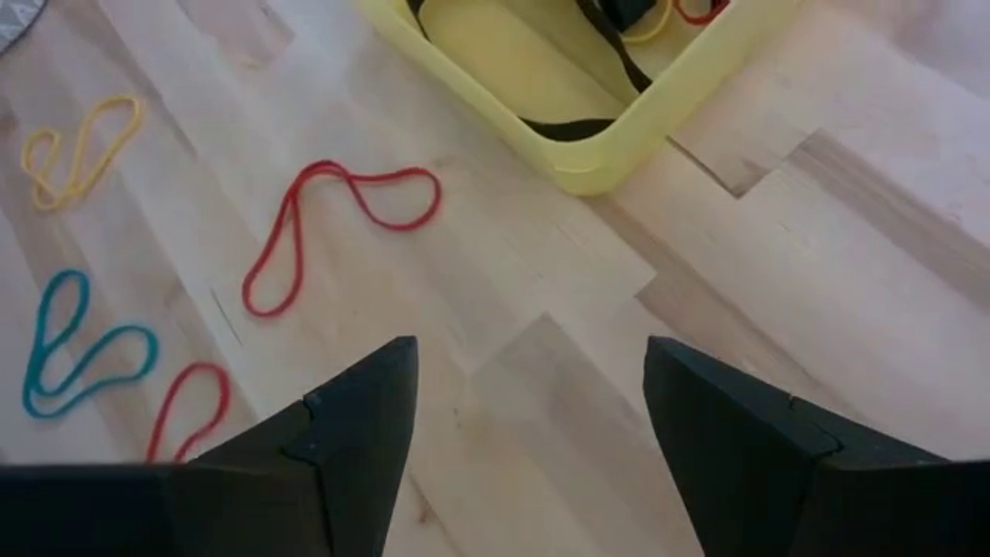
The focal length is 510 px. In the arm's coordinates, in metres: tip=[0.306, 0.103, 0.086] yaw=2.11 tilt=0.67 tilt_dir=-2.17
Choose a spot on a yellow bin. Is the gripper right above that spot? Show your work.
Yellow bin: pixel (517, 53)
Spot straight below the gripper: (596, 379)
Offset right in the picture ≈ -0.030 m
Offset up in the picture ≈ 0.156 m
Picture right, in the arm's axes = (cos(yaw), sin(yaw)) = (cos(2.11), sin(2.11)) = (-0.513, 0.858)
Picture up, in the arm's axes = (-sin(yaw), cos(yaw)) = (-0.858, -0.513)
Move = offset right × picture right + offset up × picture up = -0.030 × (-0.513, 0.858) + 0.156 × (-0.858, -0.513) = (-0.118, -0.106) m
Target = tip + move = (0.306, 0.103) + (-0.118, -0.106) = (0.188, -0.003) m
Distance to move = √((-0.118)² + (-0.106)²) = 0.159 m
Lined up (within 0.02 m)? 0.159 ≥ 0.02, so no
